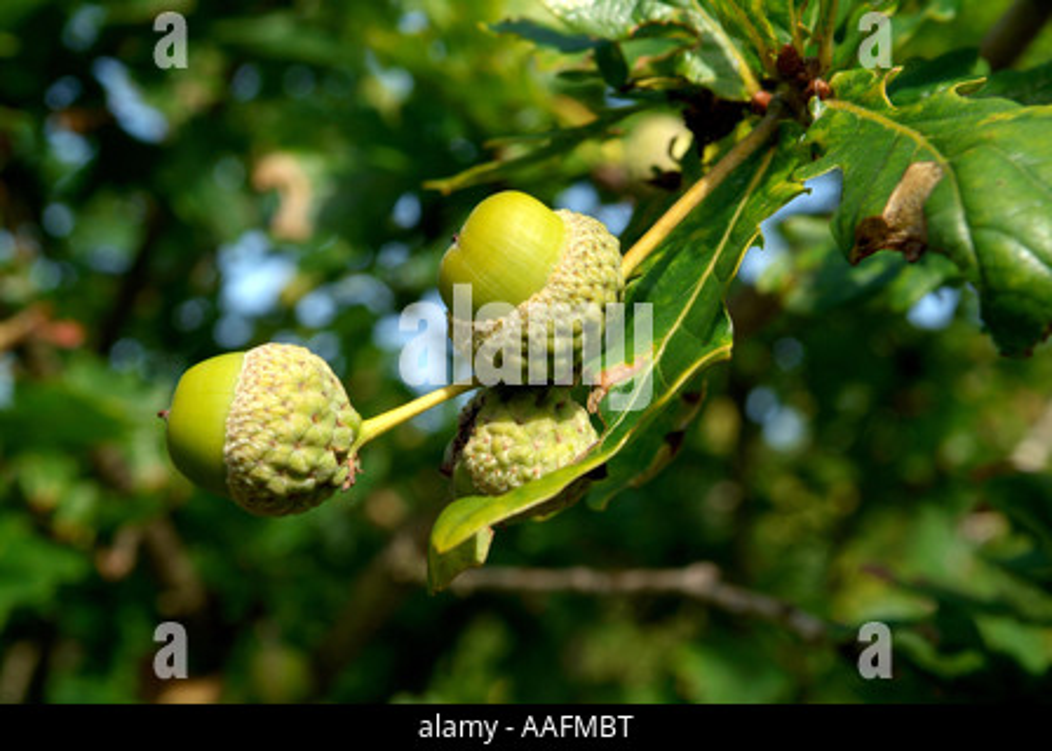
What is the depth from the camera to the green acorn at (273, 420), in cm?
15.2
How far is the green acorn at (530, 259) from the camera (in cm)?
15.6
